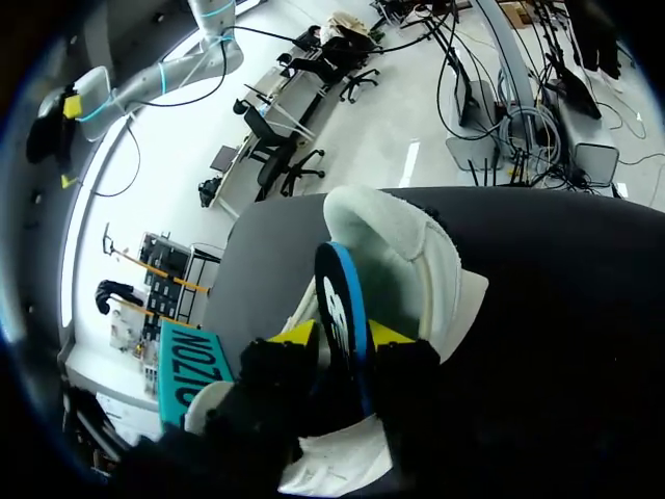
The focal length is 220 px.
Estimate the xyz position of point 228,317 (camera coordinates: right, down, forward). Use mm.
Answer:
(-269, 179, 471)

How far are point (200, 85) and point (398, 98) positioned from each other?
111.77 inches

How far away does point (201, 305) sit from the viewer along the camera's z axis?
2715mm

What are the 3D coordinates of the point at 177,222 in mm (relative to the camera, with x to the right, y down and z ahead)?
(-2166, -293, 2378)

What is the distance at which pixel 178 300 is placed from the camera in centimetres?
210.0

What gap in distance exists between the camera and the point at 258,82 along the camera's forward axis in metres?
2.642

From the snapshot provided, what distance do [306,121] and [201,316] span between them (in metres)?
3.610

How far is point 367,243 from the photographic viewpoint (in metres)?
0.126

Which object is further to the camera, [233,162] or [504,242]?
[233,162]

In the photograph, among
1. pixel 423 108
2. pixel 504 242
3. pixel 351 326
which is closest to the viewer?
pixel 351 326

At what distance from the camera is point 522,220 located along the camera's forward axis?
0.413ft

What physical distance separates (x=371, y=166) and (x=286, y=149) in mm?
955

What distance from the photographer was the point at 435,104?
133.4 cm

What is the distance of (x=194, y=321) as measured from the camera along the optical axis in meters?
2.639

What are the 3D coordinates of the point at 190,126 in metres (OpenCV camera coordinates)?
(-2.068, -1.669, 2.239)

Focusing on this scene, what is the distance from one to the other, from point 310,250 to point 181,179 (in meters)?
3.038

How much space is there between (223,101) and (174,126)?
2.767 feet

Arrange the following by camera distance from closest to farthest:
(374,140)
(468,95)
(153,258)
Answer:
1. (468,95)
2. (374,140)
3. (153,258)

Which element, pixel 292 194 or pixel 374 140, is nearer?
pixel 374 140

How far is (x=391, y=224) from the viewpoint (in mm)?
97

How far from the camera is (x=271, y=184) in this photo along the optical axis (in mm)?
2031

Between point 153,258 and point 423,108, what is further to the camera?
point 153,258

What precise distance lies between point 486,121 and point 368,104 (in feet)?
6.136
